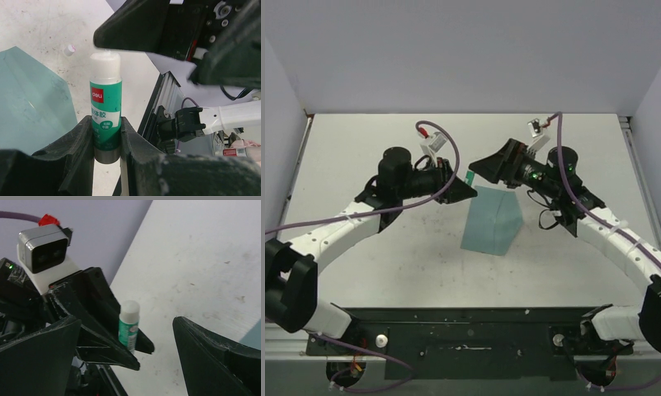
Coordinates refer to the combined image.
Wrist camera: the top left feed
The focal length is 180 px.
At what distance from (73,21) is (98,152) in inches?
17.45

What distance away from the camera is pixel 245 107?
44.7cm

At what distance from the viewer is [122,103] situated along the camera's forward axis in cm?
50.9

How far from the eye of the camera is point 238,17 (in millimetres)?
92

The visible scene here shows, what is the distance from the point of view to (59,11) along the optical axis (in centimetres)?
43.8

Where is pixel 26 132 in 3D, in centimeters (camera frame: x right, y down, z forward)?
(-18.2, 6.1, 29.2)

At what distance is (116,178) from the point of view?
41.0cm

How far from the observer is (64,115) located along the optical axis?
34.7 cm

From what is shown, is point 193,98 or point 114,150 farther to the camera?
point 193,98

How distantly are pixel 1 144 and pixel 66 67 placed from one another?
0.687 feet

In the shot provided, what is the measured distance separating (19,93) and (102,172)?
238 mm

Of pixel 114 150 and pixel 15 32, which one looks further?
pixel 15 32

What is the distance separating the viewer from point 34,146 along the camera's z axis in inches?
11.61

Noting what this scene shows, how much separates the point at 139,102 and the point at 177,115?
12.0 cm

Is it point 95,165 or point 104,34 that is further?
point 95,165

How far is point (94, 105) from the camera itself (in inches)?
4.10

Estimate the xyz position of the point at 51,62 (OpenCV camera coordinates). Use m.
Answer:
(-0.175, -0.077, 0.374)
